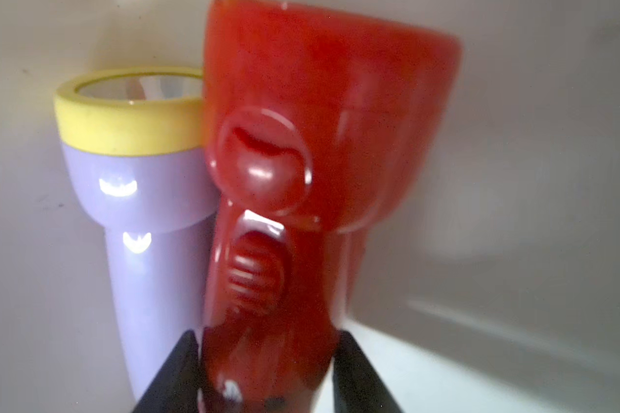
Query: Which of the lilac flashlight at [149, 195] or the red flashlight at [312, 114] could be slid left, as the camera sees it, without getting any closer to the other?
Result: the lilac flashlight
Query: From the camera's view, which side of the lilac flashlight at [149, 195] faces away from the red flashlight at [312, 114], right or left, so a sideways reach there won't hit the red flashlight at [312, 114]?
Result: left
